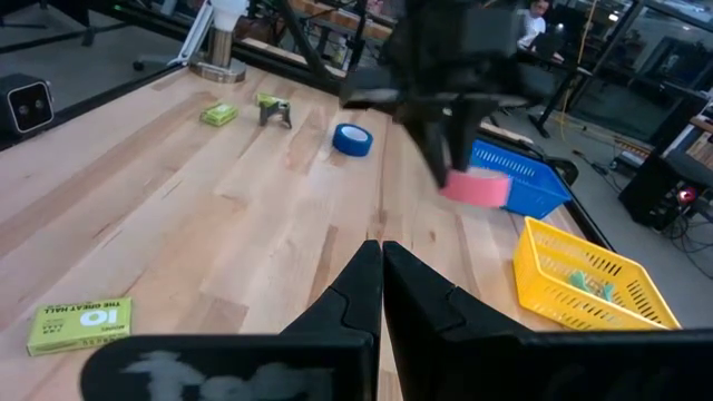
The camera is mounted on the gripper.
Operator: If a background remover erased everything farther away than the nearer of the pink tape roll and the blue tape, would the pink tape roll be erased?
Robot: No
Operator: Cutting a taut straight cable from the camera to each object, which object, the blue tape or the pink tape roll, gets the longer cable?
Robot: The blue tape
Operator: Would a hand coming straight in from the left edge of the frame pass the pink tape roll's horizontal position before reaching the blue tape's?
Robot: No
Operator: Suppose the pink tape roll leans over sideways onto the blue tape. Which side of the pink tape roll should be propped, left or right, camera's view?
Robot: Left
